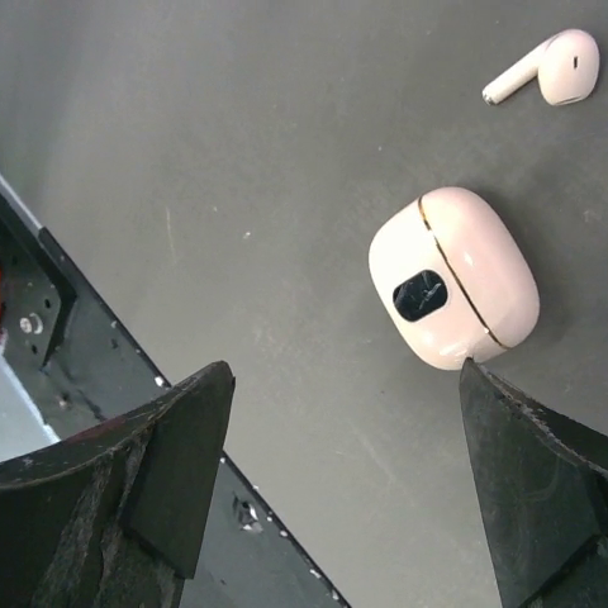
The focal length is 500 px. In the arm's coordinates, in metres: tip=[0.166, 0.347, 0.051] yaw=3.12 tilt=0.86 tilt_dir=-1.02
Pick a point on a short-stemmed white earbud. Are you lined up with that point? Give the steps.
Short-stemmed white earbud: pixel (550, 70)
Where the gripper would land if it went straight down: (405, 346)
Offset right in the picture ≈ 0.048 m
Offset up in the picture ≈ 0.085 m
Picture right, in the arm's axes = (cos(yaw), sin(yaw)) = (cos(3.12), sin(3.12)) = (-1.000, 0.022)
Picture up, in the arm's axes = (-sin(yaw), cos(yaw)) = (-0.022, -1.000)
Move = offset right × picture right + offset up × picture up = 0.048 × (-1.000, 0.022) + 0.085 × (-0.022, -1.000) = (-0.050, -0.084) m
Goal = tip + move = (0.166, 0.347) + (-0.050, -0.084) = (0.116, 0.263) m
Length of the move = √((-0.050)² + (-0.084)²) = 0.098 m
Lined up (within 0.02 m)? 0.098 ≥ 0.02, so no
